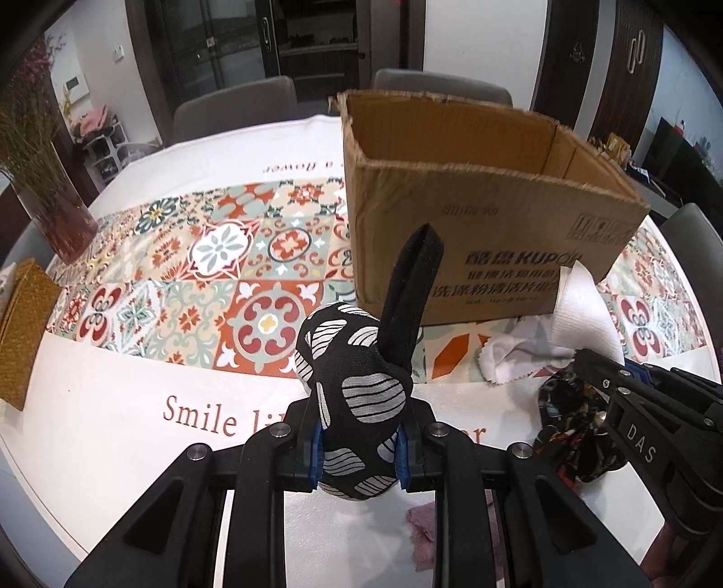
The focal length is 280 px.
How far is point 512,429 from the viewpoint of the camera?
0.18 meters

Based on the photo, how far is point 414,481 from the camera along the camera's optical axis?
2.50 inches

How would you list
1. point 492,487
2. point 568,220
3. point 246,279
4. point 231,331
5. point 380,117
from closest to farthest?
point 492,487
point 568,220
point 380,117
point 231,331
point 246,279

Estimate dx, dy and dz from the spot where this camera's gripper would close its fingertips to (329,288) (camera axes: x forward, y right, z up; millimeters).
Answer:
(135, -28, 53)

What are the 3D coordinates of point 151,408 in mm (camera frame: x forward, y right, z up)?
(198, -197, -95)

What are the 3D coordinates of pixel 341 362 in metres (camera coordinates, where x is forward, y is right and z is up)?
(0.082, -0.005, -0.016)

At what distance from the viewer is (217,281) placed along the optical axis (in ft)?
0.91

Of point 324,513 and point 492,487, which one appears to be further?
point 324,513

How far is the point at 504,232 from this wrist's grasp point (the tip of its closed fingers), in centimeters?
11.6

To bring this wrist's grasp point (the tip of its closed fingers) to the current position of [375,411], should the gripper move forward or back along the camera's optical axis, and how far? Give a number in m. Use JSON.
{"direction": "back", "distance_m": 0.053}

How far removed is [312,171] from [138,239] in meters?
0.31

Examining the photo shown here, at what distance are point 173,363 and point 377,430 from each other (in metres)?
0.24

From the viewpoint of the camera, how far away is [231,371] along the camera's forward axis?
221mm

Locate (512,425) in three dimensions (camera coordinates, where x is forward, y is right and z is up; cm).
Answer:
(18.7, 12.6, -9.6)

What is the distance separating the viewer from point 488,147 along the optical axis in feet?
0.75

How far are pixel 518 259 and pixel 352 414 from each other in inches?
5.96

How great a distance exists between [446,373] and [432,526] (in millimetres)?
122

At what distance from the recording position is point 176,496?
0.158 feet

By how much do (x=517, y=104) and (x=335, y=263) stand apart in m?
1.50

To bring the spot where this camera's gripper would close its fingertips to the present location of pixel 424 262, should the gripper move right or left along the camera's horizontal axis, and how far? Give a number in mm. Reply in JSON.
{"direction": "right", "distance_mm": 17}

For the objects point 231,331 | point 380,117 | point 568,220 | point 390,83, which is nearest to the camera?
point 568,220

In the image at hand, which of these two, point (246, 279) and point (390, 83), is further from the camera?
point (390, 83)

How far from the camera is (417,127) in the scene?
214 millimetres

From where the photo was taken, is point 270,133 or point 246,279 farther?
point 270,133

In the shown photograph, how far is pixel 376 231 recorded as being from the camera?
13.9 centimetres

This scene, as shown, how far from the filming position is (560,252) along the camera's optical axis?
0.15 meters

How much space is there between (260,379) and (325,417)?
0.15 metres
